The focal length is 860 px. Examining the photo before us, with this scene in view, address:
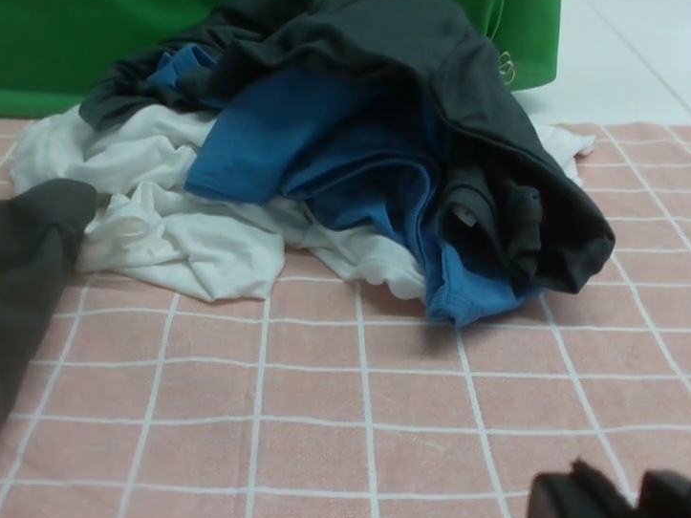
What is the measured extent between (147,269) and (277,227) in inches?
3.06

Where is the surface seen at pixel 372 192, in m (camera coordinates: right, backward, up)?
(0.014, -0.476, 0.036)

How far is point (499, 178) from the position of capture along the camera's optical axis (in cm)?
45.2

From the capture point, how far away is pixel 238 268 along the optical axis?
1.515ft

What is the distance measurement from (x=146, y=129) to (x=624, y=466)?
0.366 m

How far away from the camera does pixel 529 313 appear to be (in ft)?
1.470

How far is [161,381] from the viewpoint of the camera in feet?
1.275

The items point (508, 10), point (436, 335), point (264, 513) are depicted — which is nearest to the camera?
point (264, 513)

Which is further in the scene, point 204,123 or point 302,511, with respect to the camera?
point 204,123

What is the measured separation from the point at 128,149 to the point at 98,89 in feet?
0.307

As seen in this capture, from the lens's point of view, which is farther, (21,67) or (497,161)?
(21,67)

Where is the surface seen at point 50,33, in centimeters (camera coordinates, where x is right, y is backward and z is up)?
(-22.4, -65.8, 17.1)

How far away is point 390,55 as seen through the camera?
1.645 ft

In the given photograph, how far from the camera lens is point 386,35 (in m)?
0.545

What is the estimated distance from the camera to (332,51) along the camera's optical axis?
1.745ft

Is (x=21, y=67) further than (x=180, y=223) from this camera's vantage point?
Yes

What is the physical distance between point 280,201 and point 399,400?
0.163 m

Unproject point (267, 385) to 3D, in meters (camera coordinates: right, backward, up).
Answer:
(-0.035, -0.388, -0.057)

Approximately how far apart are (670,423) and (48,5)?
1.706 ft

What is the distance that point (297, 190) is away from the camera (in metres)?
0.486

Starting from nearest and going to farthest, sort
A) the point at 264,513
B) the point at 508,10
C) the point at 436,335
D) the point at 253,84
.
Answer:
the point at 264,513 → the point at 436,335 → the point at 253,84 → the point at 508,10

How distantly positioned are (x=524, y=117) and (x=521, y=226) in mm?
77

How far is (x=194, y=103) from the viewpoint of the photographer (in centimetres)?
59.6
